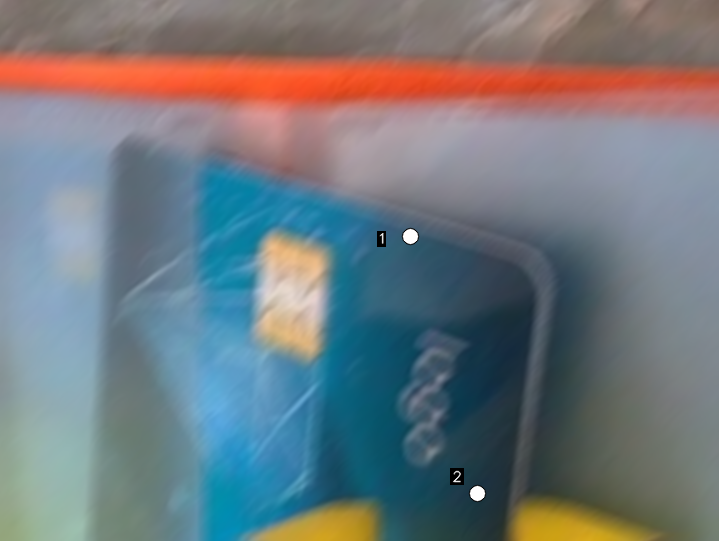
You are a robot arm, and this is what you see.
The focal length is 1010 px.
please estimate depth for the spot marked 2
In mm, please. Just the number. 91
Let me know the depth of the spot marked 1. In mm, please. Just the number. 91
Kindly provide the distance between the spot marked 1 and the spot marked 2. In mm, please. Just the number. 23
